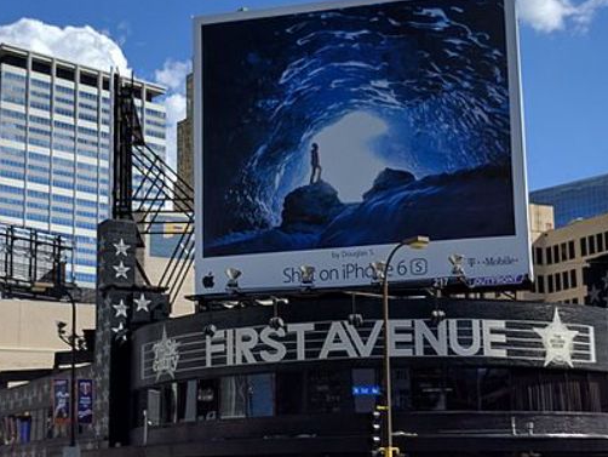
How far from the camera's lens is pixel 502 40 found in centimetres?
4648

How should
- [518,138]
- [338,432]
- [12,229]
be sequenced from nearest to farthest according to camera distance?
[338,432] → [518,138] → [12,229]

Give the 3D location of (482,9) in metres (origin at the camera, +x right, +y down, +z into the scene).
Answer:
(7.36, -9.03, 46.80)

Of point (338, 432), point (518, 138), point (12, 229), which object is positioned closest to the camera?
point (338, 432)

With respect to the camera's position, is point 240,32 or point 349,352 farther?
point 240,32

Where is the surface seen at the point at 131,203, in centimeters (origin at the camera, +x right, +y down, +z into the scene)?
(-801, -118, 5271)

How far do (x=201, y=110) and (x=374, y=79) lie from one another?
24.6ft

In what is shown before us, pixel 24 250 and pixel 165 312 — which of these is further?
pixel 24 250

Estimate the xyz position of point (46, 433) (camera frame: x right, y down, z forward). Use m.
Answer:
(-13.24, 10.53, 58.20)

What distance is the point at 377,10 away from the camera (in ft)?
158

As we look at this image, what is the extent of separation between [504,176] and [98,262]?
60.0 ft

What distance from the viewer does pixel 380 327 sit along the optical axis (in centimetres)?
3886

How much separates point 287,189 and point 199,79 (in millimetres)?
6411

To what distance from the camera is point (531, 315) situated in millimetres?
39848

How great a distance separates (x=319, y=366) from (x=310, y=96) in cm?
1391

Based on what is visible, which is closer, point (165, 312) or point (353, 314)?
point (353, 314)

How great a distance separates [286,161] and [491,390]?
14.3m

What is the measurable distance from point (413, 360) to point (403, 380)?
0.75m

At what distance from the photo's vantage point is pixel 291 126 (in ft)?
158

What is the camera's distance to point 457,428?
38.0m

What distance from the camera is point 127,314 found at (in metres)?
48.9

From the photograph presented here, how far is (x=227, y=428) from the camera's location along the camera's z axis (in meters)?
40.1

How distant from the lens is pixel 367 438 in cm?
3696
